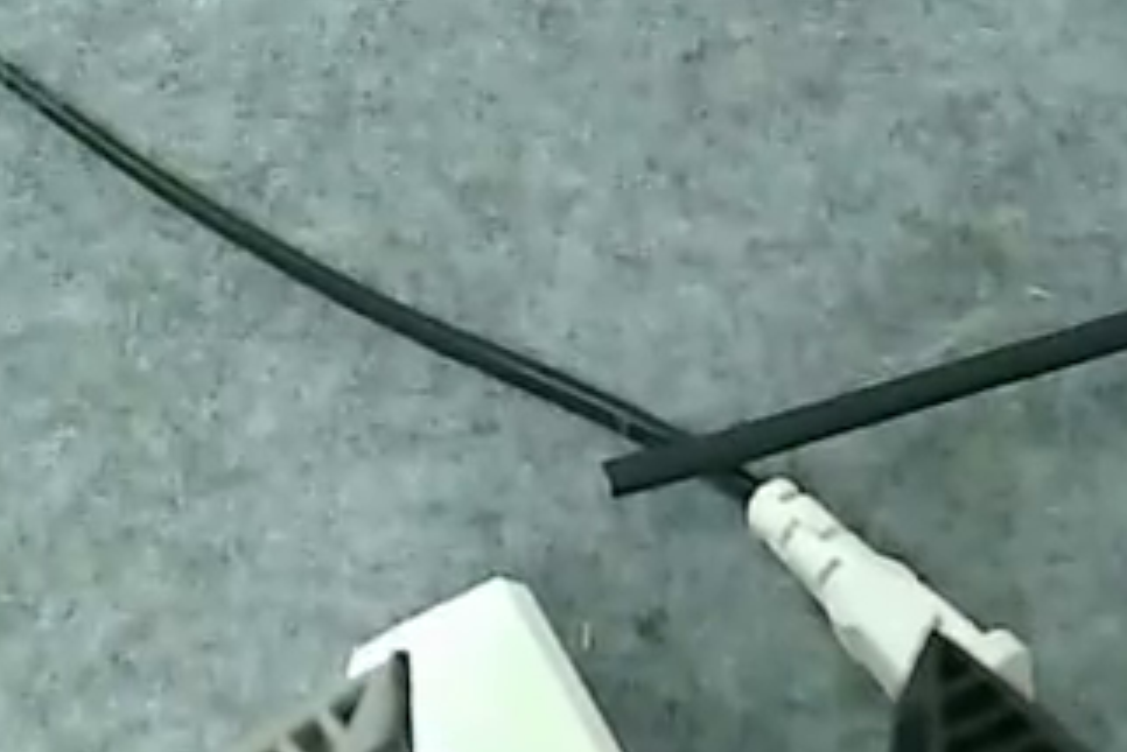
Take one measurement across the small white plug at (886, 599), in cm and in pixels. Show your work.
Physical size ≈ 1.2 cm
Opposite edges: (850, 653), (908, 569)
Apparent size = √((908 − 850)² + (653 − 569)²) = 102 px
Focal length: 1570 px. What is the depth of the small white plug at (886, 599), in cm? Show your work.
Depth = focal length × physical size ÷ apparent size = 1570 × 1.2 ÷ 102 = 18.5 cm
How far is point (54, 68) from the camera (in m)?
0.233
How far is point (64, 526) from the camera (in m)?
0.201
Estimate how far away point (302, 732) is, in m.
0.113
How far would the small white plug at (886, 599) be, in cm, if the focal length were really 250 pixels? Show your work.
Depth = focal length × physical size ÷ apparent size = 250 × 1.2 ÷ 102 = 2.9 cm
